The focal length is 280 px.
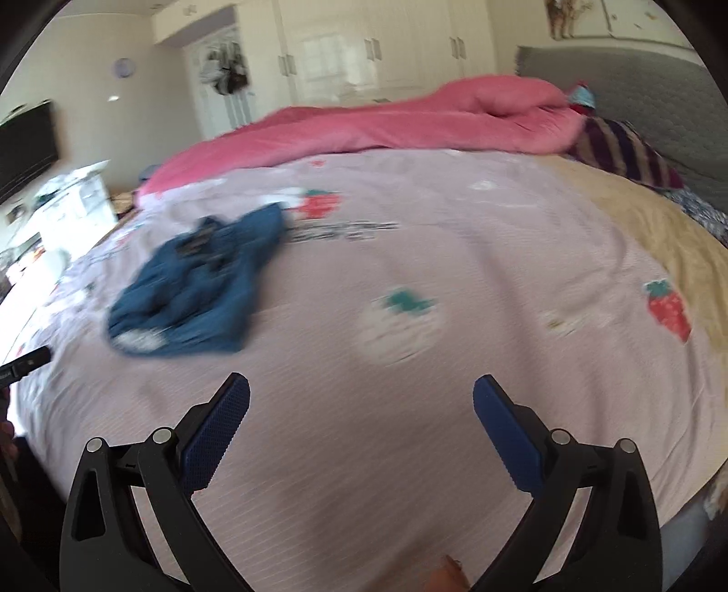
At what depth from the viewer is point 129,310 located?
0.181 meters

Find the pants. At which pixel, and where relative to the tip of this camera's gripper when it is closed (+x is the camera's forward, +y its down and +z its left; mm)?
[195, 287], offset (78, -48, 143)

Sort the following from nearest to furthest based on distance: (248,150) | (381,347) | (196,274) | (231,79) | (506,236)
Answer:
(381,347) < (196,274) < (506,236) < (248,150) < (231,79)

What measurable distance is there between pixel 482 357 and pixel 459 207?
0.220m

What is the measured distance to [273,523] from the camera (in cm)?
9.7

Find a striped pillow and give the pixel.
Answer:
[623, 150]

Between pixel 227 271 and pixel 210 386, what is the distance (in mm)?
102

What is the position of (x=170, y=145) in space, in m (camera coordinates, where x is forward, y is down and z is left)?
(2.084, -1.623, 2.016)

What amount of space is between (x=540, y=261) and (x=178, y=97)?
367.0 centimetres

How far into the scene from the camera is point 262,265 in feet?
0.905

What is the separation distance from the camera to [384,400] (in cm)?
14.4

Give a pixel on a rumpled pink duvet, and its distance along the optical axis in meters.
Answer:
(387, 123), 0.590 meters

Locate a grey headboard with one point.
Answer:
[637,86]

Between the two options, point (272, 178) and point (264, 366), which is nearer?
point (264, 366)

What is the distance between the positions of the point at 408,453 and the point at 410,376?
47mm

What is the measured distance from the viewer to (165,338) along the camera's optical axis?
0.191 metres

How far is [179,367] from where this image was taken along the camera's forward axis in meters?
0.188

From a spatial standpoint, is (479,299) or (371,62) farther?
(371,62)

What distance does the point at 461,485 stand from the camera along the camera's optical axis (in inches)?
3.93

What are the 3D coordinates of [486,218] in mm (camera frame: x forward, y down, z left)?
(278, -90, -138)

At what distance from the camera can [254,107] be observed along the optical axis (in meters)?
2.528
